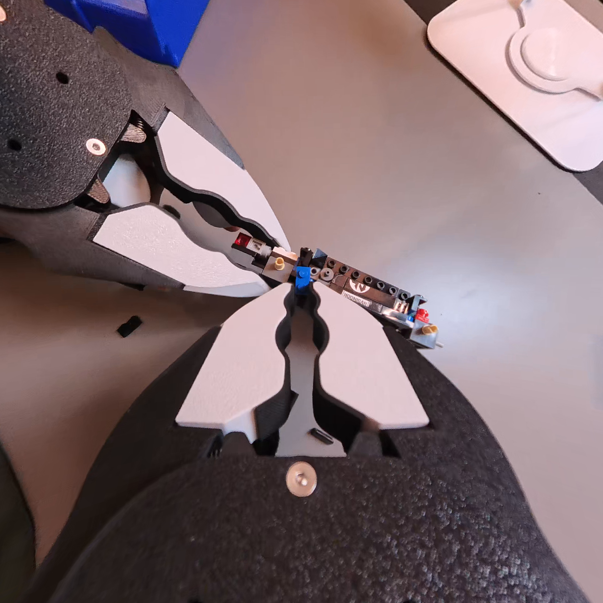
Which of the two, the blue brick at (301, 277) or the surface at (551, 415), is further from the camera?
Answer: The surface at (551, 415).
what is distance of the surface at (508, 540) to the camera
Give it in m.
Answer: 0.043 meters.
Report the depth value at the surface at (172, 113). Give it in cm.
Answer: 11.7 centimeters.
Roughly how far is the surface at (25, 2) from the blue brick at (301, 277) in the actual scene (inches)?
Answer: 5.5 inches.
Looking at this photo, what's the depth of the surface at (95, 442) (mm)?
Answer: 187 millimeters.
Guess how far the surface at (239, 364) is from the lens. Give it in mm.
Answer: 80 millimeters.
